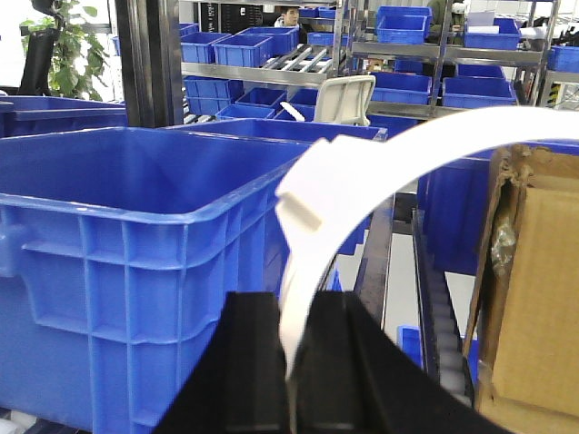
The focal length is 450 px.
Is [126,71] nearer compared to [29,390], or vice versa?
[29,390]

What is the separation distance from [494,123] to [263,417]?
77 millimetres

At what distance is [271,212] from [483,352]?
0.207 m

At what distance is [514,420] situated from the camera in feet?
1.134

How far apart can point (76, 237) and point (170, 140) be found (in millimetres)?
448

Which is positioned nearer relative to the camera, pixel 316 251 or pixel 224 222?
pixel 316 251

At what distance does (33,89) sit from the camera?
2.092 metres

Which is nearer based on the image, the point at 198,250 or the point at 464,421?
the point at 464,421

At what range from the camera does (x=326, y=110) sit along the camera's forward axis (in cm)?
213.7

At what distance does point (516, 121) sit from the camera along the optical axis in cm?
10.0

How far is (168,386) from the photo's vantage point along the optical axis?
11.29 inches

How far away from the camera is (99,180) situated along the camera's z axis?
64.7 cm

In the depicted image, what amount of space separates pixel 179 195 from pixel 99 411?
44.2 centimetres

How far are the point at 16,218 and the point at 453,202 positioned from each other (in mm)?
559

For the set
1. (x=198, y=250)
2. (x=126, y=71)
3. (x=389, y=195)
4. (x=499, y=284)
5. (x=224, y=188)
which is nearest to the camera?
(x=389, y=195)

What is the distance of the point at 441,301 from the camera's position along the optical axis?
1.785ft

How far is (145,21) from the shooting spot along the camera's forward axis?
85.7cm

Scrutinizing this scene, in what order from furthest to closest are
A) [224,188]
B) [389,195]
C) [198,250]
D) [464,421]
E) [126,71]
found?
[126,71] > [224,188] > [198,250] > [389,195] > [464,421]

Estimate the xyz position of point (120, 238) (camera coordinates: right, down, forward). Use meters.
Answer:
(-0.097, 0.012, 0.257)

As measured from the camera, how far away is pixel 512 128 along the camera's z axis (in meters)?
0.100

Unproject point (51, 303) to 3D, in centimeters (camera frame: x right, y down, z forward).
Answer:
(-14.9, 5.4, 28.3)

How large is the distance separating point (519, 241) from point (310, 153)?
0.249 m

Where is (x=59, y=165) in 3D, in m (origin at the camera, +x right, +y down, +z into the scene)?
(-0.290, -0.065, 0.567)
